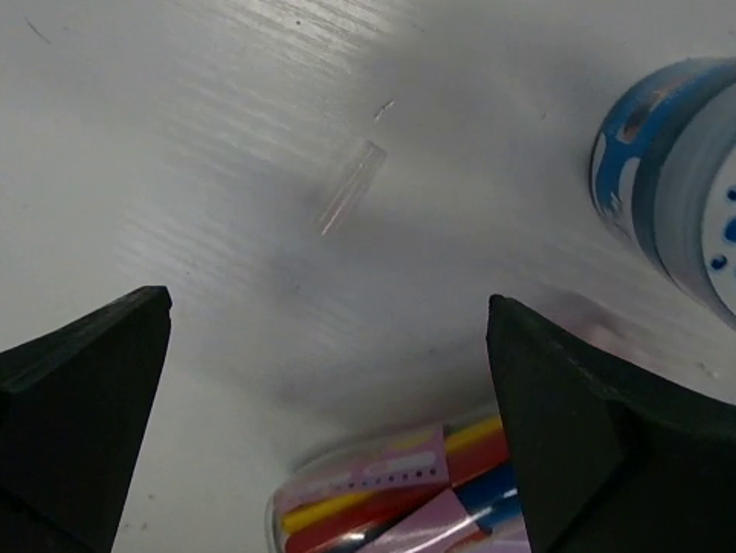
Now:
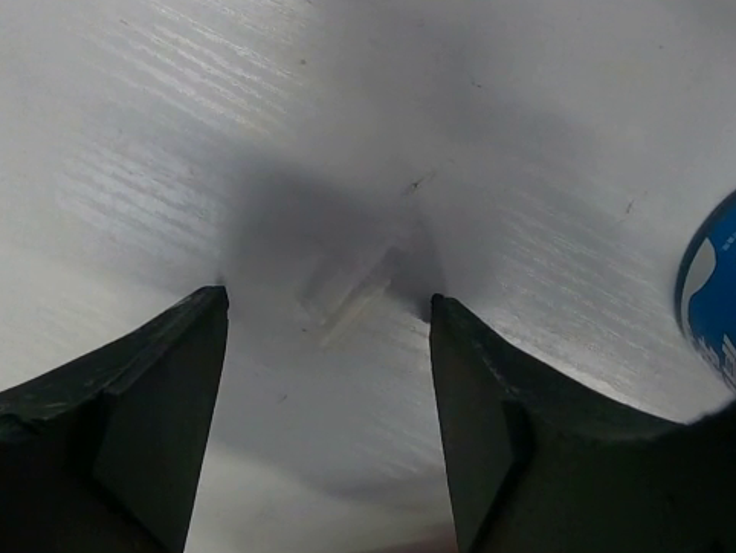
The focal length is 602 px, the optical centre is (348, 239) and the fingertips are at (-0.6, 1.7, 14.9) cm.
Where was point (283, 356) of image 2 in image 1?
[296, 250]
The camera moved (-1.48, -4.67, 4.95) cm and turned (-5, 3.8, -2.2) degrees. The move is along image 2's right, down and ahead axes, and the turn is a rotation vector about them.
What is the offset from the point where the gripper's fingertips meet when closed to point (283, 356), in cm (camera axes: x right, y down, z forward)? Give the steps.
Match in image 1: (296, 250)
Lens distortion: small
Without the rotation = (296, 250) rotated by (5, -3.8, 2.2) degrees = (256, 194)
Disparity in y = 194 − 356 = -162 px
Pixels from centre = 194 − 239 = -45 px
Depth = (focal length × move down − pixels from centre × move ahead) / disparity = (602 × (-4.67) − (-45) × 4.95) / (-162) = (-2811.34 − (-222.75)) / (-162) = -2588.59 / (-162) = 16.0 cm
Right of the camera = (x − centre x) × depth / focal length = (283 − 348) × 16.0 / 602 = -1.7 cm
Down from the camera = (y − centre y) × depth / focal length = (356 − 239) × 16.0 / 602 = 3.1 cm
Offset = (right, down, depth) − fingertips = (-1.7, 3.1, 16.0) − (-0.6, 1.7, 14.9) = (-1.1, 1.4, 1.1) cm
Between the fingers? maybe
